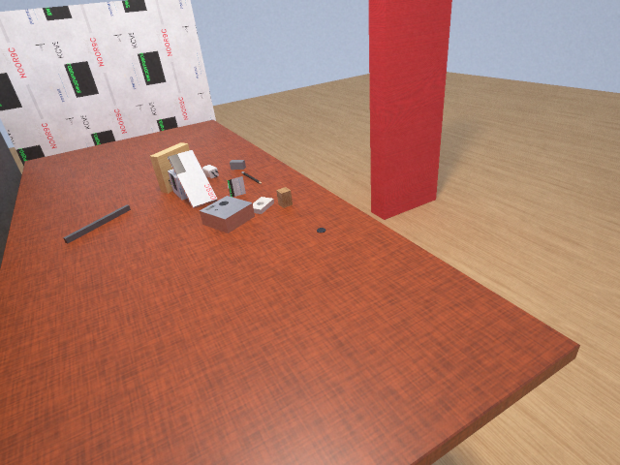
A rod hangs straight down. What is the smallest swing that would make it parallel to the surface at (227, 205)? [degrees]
86
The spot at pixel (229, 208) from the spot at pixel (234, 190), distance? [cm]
14.7
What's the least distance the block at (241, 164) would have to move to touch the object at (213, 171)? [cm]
5.0
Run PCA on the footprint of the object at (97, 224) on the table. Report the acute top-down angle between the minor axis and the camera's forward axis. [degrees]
60
